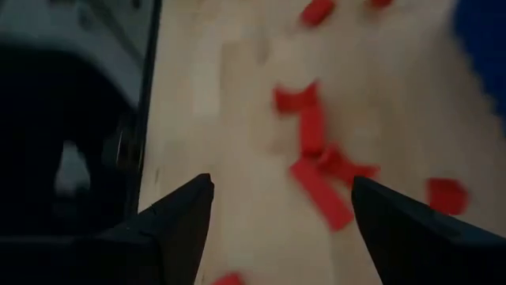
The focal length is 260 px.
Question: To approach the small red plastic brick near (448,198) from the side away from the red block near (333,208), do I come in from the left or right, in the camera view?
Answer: right

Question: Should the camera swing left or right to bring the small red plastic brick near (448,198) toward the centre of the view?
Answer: right

